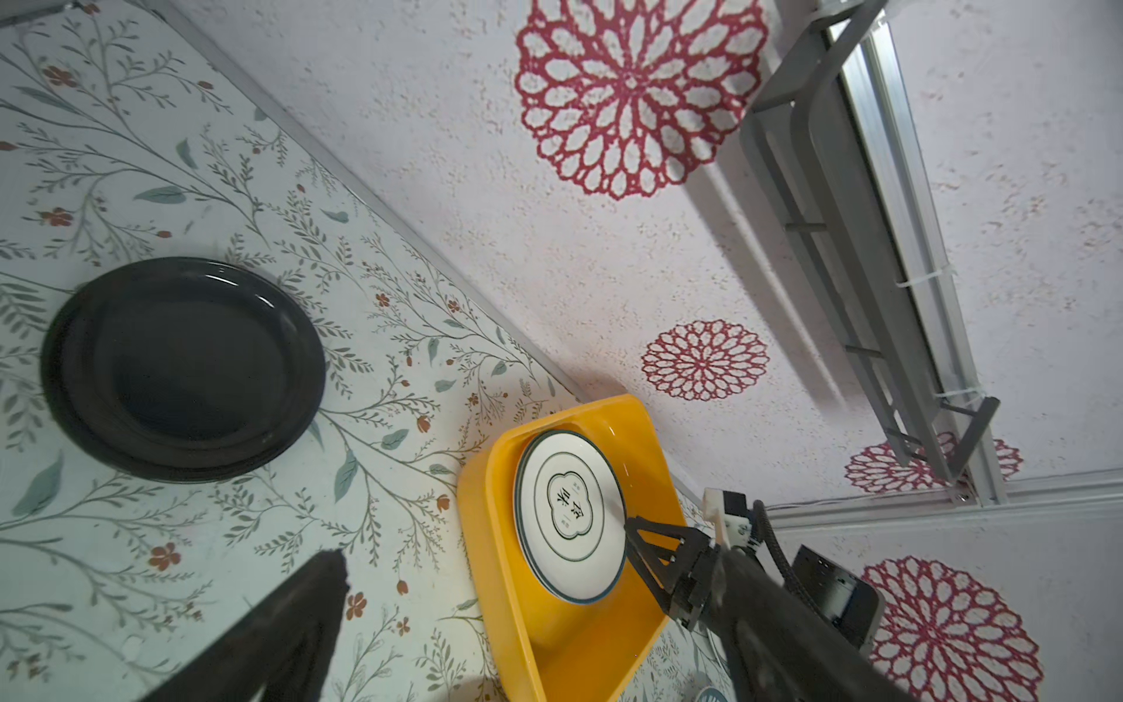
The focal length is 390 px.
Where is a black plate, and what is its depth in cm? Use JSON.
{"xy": [181, 369], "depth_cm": 26.6}
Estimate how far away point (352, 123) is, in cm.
42.2
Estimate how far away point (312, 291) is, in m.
0.360
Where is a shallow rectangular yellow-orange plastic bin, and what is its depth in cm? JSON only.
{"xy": [571, 651], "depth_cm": 41.7}
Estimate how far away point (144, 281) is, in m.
0.261
